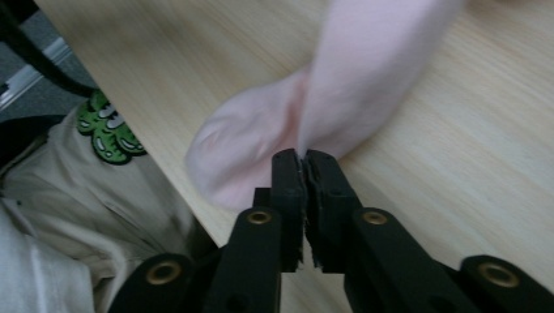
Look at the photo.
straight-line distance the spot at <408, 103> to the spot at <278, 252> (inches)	3.8
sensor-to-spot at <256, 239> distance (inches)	2.5
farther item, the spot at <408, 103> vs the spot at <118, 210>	spot at <118, 210>
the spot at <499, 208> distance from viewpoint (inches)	4.2
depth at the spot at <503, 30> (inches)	4.9
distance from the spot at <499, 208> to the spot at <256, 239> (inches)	3.9
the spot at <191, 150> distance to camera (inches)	5.3
